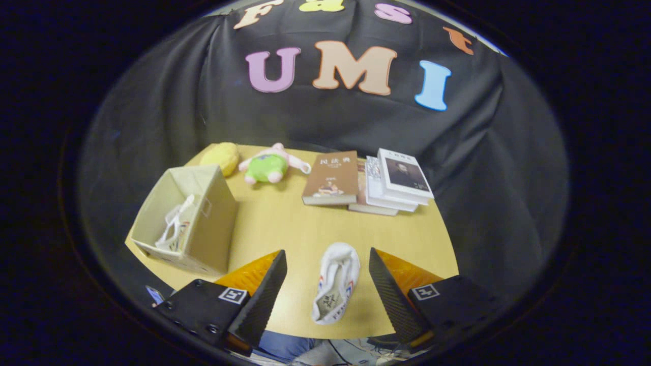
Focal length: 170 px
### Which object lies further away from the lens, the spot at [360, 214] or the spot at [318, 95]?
The spot at [318, 95]

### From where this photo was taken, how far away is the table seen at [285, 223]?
Roughly 45.0 cm

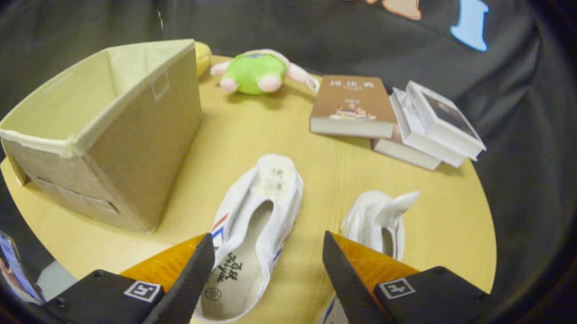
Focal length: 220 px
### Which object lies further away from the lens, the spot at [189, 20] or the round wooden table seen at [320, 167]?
The spot at [189, 20]

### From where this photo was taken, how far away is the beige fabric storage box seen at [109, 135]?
Roughly 11.8 cm

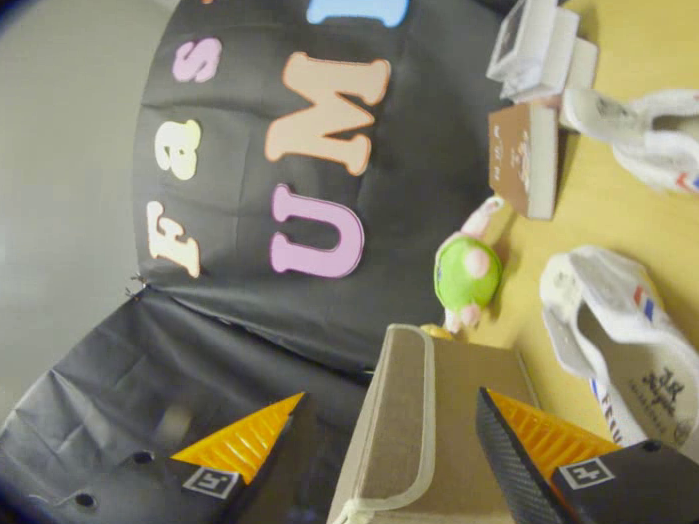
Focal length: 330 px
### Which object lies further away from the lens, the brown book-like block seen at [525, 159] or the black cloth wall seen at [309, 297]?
The black cloth wall

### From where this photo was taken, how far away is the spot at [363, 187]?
Roughly 94.1 cm

